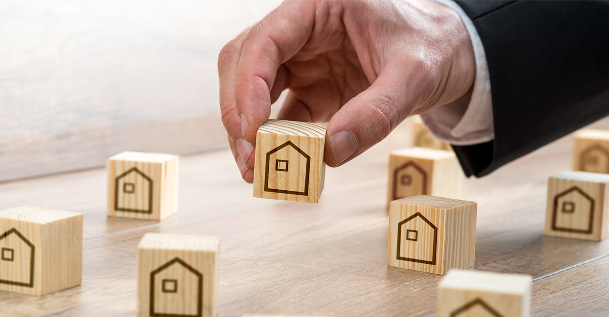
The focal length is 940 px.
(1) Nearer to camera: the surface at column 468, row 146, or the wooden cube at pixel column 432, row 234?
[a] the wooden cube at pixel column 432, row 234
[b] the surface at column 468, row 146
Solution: [a]
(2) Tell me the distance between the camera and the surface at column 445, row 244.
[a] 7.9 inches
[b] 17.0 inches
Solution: [b]
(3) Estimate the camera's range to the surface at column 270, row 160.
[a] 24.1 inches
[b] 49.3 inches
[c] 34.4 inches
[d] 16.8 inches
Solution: [d]
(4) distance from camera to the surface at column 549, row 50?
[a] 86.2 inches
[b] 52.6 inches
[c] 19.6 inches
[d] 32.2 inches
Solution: [c]
